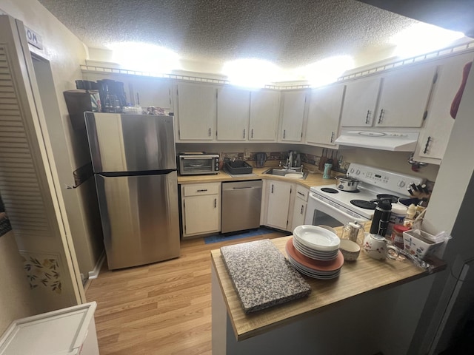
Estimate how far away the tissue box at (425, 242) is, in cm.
89.6
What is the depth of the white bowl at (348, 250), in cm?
88.2
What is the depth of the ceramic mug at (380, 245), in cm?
89.7
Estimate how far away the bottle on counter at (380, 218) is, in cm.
91.4
